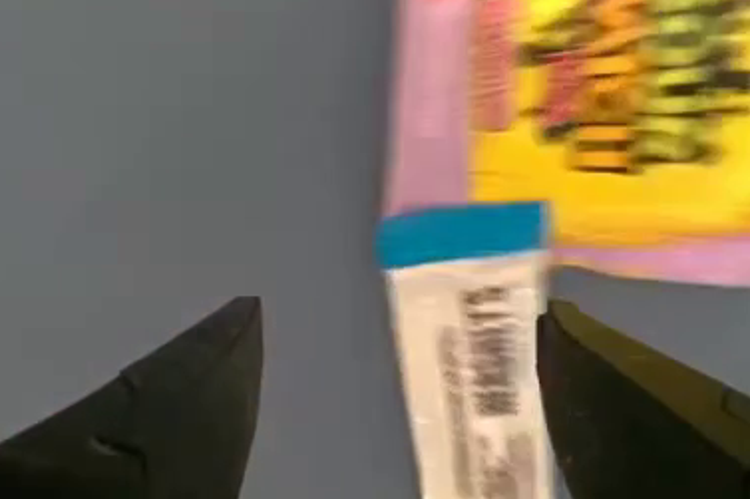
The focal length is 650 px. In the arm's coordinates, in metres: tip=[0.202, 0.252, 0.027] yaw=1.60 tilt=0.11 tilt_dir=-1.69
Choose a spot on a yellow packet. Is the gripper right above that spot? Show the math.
Yellow packet: at (639, 70)
Going straight down, the gripper lands at: (409, 267)
Gap right in the picture ~ 0.039 m
Gap up in the picture ~ 0.040 m
Picture right, in the arm's axes = (cos(yaw), sin(yaw)) = (cos(1.60), sin(1.60)) = (-0.029, 1.000)
Picture up, in the arm's axes = (-sin(yaw), cos(yaw)) = (-1.000, -0.029)
Move = gap right * picture right + gap up * picture up = 0.039 * (-0.029, 1.000) + 0.040 * (-1.000, -0.029) = (-0.041, 0.038) m
New position = tip + move = (0.202, 0.252) + (-0.041, 0.038) = (0.161, 0.290) m
Length of the move = sqrt((-0.041)**2 + 0.038**2) = 0.056 m
Lined up (within 0.02 m)? 0.056 >= 0.02, so no
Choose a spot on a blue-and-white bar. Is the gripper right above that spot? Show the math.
Blue-and-white bar: at (470, 386)
Going straight down, the gripper lands at: (409, 267)
Gap right in the picture ~ 0.014 m
Gap up in the picture ~ -0.028 m
Picture right, in the arm's axes = (cos(yaw), sin(yaw)) = (cos(1.60), sin(1.60)) = (-0.029, 1.000)
Picture up, in the arm's axes = (-sin(yaw), cos(yaw)) = (-1.000, -0.029)
Move = gap right * picture right + gap up * picture up = 0.014 * (-0.029, 1.000) + (-0.028) * (-1.000, -0.029) = (0.028, 0.015) m
New position = tip + move = (0.202, 0.252) + (0.028, 0.015) = (0.230, 0.267) m
Length of the move = sqrt(0.028**2 + 0.015**2) = 0.032 m
Lined up (within 0.02 m)? 0.032 >= 0.02, so no
